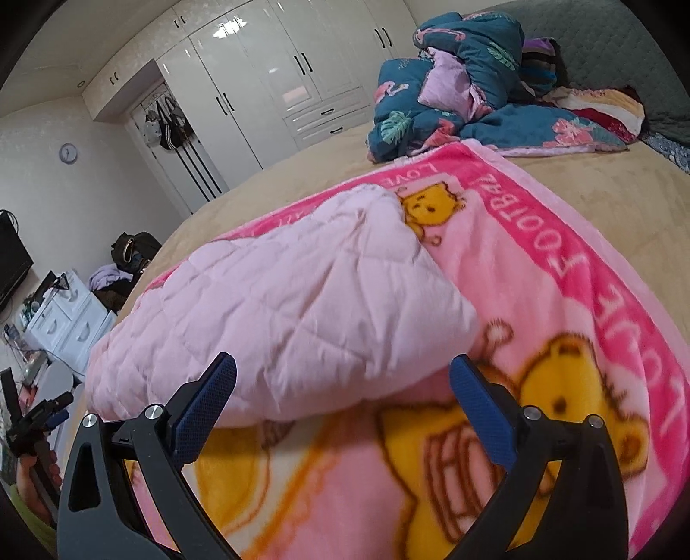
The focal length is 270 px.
From the camera, how far is the cartoon blanket @ column 561, row 275, in cm? A rough figure will do. Reply in plain English.
Answer: 21 cm from the camera.
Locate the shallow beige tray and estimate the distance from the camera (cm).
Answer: I'd need a view that shows the shallow beige tray, and this one doesn't.
Out of pixel column 183, row 313 and pixel column 324, row 345, which one is the farther away? Reply in plain English.
Answer: Pixel column 183, row 313 lies farther out.
Roughly how much farther back than pixel column 370, row 489 is pixel column 225, row 489, in cm? A rough figure will do. Reply in plain English.
Answer: Depth difference is 3 cm.
